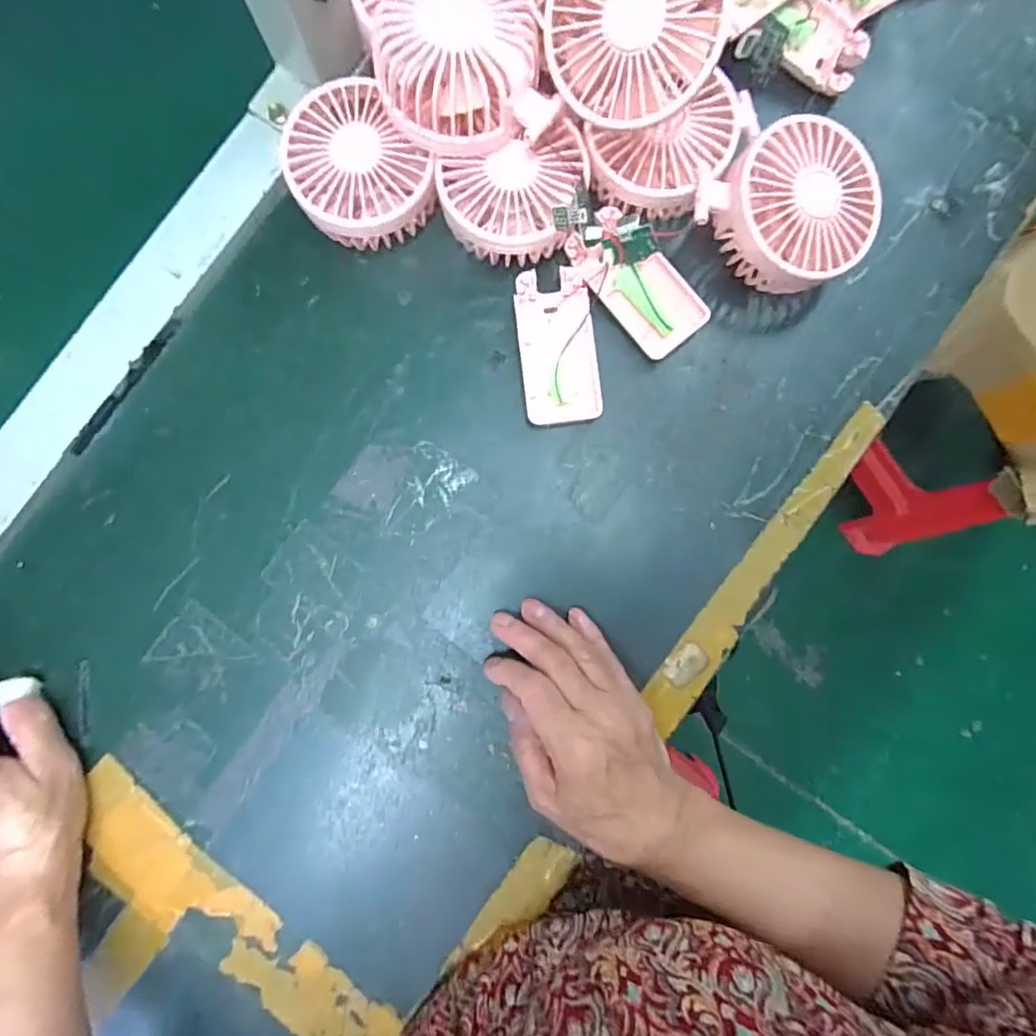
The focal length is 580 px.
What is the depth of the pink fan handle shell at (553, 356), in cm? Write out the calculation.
Edge pixels: (561, 266), (578, 423)
True size ≈ 9.6 cm
Size in pixels = √((578 - 561)² + (423 - 266)²) = 158 px
Distance = focal length × true size / size in pixels = 580 × 9.6 / 158 = 35.2 cm
